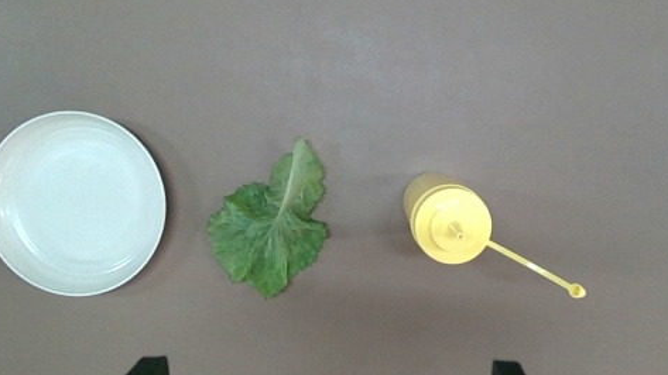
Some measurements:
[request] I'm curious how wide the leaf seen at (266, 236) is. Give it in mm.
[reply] 139 mm, roughly.
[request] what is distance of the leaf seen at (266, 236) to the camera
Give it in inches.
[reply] It's roughly 23.0 in from the lens.
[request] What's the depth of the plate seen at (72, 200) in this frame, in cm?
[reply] 59.6 cm or so.
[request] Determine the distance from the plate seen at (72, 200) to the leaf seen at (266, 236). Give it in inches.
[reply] Just about 8.6 in.
